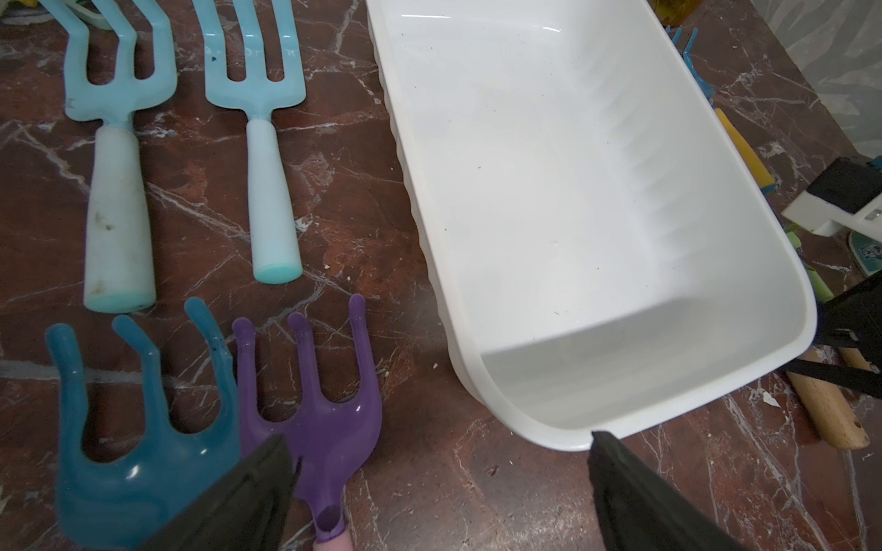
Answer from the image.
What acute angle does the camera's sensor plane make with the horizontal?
25°
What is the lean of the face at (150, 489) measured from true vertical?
85°
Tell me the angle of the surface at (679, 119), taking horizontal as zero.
83°
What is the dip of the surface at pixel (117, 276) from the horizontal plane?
18°
